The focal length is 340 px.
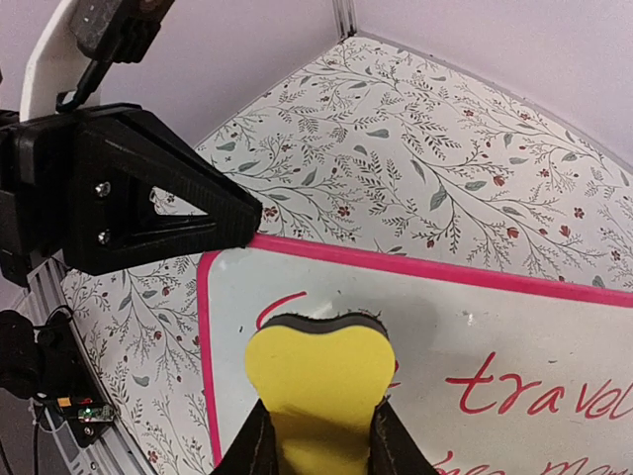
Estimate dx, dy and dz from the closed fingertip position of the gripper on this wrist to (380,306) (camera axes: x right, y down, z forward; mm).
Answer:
(23, -24, 37)

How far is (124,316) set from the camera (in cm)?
37.7

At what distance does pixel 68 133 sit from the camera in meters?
0.10

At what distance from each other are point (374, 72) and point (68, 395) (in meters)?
0.66

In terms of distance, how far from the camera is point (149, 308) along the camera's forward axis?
377mm

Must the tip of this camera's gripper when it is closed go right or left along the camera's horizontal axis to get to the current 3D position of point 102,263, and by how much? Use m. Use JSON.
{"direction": "left", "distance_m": 0.092}

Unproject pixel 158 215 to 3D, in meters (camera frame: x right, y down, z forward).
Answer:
(-0.078, -0.010, 0.154)

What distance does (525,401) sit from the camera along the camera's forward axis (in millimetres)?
120

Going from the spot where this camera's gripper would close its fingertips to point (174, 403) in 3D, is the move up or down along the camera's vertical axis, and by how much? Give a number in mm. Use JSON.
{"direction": "down", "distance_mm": 131}

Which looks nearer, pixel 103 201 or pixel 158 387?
pixel 103 201

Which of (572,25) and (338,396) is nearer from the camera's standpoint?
(338,396)

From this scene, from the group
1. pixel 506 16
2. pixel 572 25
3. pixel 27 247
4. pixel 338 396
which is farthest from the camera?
pixel 506 16

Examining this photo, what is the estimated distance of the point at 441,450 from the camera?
13.4 cm

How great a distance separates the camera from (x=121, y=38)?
99 millimetres

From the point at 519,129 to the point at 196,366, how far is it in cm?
52.6

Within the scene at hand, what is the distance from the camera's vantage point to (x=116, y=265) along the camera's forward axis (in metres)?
0.12

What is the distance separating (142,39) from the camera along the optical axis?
0.370ft

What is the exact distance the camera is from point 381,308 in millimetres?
131

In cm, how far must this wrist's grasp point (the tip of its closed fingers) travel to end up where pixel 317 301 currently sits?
4.9

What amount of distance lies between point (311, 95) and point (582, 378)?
0.51 metres

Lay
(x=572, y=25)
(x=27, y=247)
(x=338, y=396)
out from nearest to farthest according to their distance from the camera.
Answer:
(x=338, y=396), (x=27, y=247), (x=572, y=25)

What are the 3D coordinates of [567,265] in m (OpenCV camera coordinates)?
(0.284, 0.034, 0.312)

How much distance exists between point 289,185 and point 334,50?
324mm

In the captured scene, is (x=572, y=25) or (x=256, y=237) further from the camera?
(x=572, y=25)

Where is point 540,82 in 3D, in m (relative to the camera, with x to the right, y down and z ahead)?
(0.349, -0.241, 0.412)

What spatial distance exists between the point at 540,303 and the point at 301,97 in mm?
487

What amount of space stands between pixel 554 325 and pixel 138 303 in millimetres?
426
